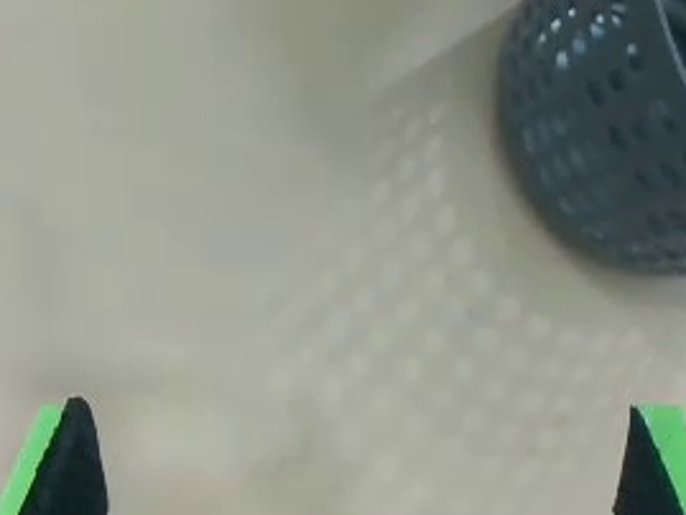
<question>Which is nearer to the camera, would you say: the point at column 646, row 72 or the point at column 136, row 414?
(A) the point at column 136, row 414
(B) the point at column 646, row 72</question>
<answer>(B) the point at column 646, row 72</answer>
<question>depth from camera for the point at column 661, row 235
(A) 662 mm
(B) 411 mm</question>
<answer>(B) 411 mm</answer>
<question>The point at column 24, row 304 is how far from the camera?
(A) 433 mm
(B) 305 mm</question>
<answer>(A) 433 mm</answer>
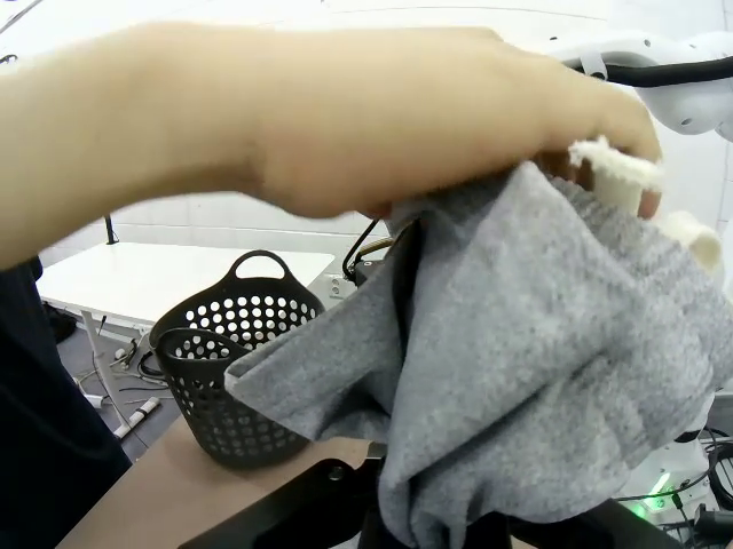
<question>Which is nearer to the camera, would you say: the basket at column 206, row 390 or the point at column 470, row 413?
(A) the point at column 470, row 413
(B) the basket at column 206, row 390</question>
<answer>(A) the point at column 470, row 413</answer>
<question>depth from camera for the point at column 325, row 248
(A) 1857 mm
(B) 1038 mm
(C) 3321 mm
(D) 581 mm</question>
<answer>(A) 1857 mm</answer>
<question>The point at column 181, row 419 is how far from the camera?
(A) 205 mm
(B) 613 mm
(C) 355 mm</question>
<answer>(B) 613 mm</answer>
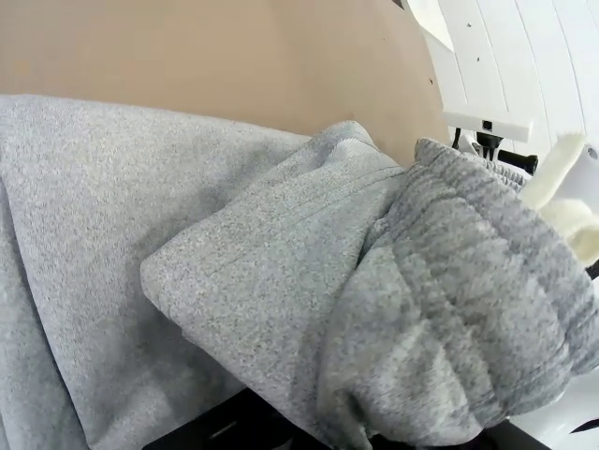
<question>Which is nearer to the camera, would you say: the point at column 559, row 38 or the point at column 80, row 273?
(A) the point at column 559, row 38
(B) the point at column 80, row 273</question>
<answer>(B) the point at column 80, row 273</answer>
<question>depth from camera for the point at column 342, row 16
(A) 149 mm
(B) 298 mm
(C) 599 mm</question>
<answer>(B) 298 mm</answer>
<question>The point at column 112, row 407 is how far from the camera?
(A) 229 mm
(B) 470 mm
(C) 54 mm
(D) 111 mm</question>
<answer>(D) 111 mm</answer>
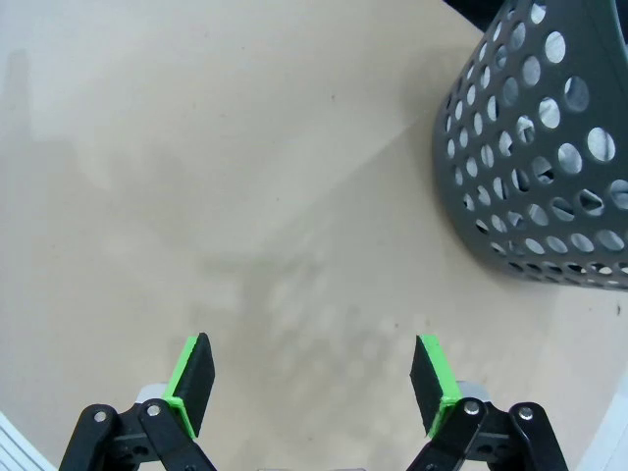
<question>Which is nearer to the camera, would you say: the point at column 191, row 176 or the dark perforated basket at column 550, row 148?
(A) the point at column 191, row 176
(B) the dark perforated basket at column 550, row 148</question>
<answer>(B) the dark perforated basket at column 550, row 148</answer>
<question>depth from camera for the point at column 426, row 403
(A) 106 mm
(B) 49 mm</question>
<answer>(A) 106 mm</answer>
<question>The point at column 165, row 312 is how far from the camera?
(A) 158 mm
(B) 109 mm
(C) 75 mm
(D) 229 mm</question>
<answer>(D) 229 mm</answer>
